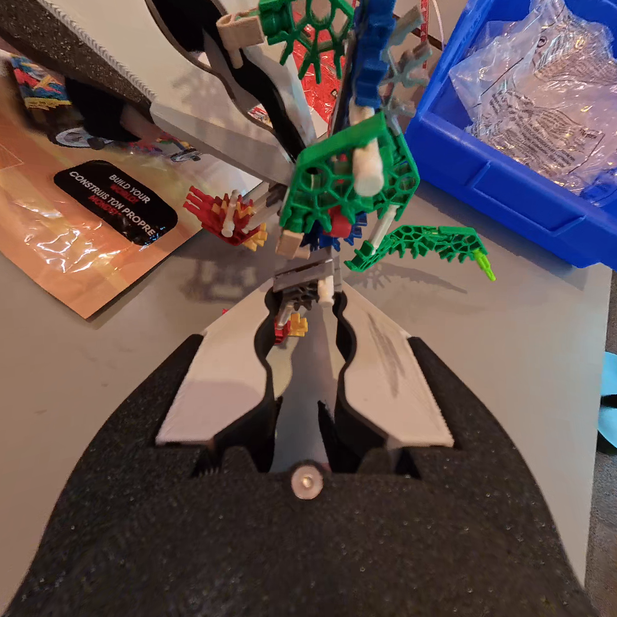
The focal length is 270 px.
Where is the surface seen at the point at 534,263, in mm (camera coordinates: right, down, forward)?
(198, -39, 235)

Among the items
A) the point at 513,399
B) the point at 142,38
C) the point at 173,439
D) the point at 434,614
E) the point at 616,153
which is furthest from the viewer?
the point at 616,153

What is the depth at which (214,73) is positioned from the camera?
0.313 ft

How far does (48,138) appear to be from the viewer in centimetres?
17.5

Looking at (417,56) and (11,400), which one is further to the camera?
(11,400)

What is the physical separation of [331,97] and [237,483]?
31.1cm

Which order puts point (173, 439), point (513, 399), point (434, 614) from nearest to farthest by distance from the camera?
point (434, 614) → point (173, 439) → point (513, 399)

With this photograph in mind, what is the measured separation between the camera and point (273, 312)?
4.67 inches

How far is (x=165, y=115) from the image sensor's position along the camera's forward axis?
0.311 ft

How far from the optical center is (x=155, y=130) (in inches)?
4.54

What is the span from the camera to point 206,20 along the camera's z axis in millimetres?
100

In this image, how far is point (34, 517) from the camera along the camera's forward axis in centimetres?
11.8

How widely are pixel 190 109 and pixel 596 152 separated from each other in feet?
1.00

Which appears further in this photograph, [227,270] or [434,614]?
[227,270]

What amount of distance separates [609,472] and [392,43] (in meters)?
1.53

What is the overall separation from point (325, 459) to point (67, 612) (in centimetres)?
12.7

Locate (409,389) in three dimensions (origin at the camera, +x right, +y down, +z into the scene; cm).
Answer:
(2.8, 2.3, 7.5)

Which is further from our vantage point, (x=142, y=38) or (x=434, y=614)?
(x=142, y=38)

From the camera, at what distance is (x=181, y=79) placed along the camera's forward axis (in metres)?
0.09

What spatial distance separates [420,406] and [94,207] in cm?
20.2

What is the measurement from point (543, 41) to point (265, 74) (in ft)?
0.99

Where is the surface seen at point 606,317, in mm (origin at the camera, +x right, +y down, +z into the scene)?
(252, 9, 227)

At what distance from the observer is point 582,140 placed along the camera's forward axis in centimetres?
22.3
